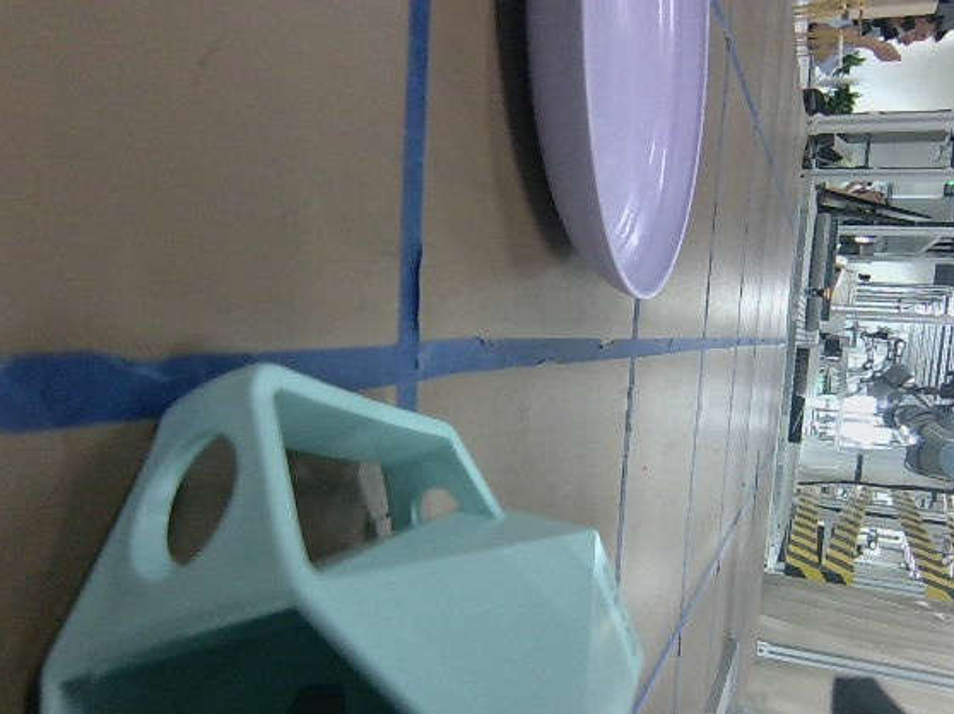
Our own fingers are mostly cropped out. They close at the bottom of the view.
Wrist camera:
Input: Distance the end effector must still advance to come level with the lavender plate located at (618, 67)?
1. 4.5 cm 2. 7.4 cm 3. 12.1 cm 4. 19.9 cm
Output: 4
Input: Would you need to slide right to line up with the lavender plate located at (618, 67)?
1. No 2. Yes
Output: 2
